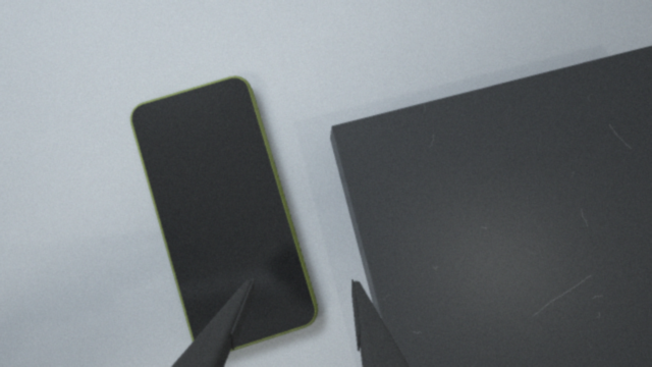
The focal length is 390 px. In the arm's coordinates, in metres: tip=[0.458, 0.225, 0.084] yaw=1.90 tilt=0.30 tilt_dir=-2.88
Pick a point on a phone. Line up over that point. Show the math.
Phone: at (223, 208)
Going straight down, the gripper lands at: (309, 256)
Offset right in the image ≈ -0.052 m
Offset up in the image ≈ 0.029 m
Image right, in the arm's axes = (cos(yaw), sin(yaw)) = (cos(1.90), sin(1.90)) = (-0.323, 0.946)
Image up, in the arm's axes = (-sin(yaw), cos(yaw)) = (-0.946, -0.323)
Move = offset right × image right + offset up × image up = -0.052 × (-0.323, 0.946) + 0.029 × (-0.946, -0.323) = (-0.011, -0.059) m
Target = tip + move = (0.458, 0.225) + (-0.011, -0.059) = (0.447, 0.166) m
Length of the move = √((-0.011)² + (-0.059)²) = 0.060 m
Lined up before moving (within 0.02 m)? 0.060 ≥ 0.02, so no
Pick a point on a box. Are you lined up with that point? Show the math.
Box: at (511, 218)
Going straight down, the gripper lands at: (309, 256)
Offset right in the image ≈ 0.108 m
Offset up in the image ≈ 0.026 m
Image right, in the arm's axes = (cos(yaw), sin(yaw)) = (cos(1.90), sin(1.90)) = (-0.323, 0.946)
Image up, in the arm's axes = (-sin(yaw), cos(yaw)) = (-0.946, -0.323)
Move = offset right × image right + offset up × image up = 0.108 × (-0.323, 0.946) + 0.026 × (-0.946, -0.323) = (-0.059, 0.094) m
Target = tip + move = (0.458, 0.225) + (-0.059, 0.094) = (0.399, 0.319) m
Length of the move = √((-0.059)² + 0.094²) = 0.111 m
Lined up (within 0.02 m)? 0.111 ≥ 0.02, so no
